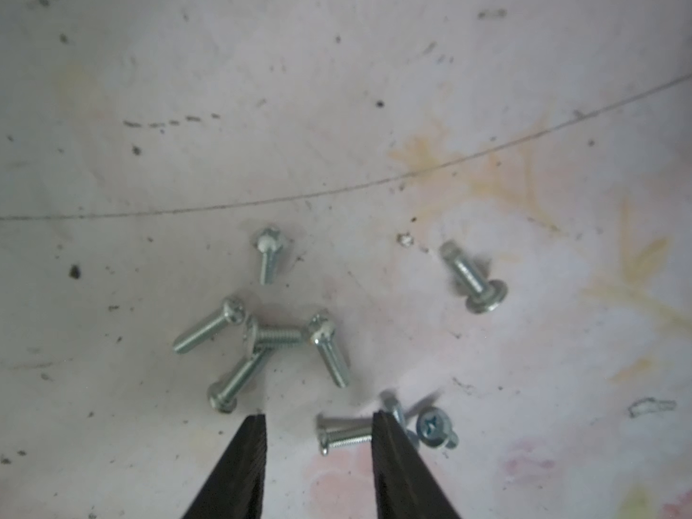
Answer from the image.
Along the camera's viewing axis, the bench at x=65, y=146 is seven centimetres out.
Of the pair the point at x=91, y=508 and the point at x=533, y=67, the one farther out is the point at x=91, y=508.
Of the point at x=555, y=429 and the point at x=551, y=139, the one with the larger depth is the point at x=555, y=429.
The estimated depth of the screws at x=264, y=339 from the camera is nine centimetres.
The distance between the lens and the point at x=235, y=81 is seven centimetres.
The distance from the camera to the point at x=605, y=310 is eleven centimetres.
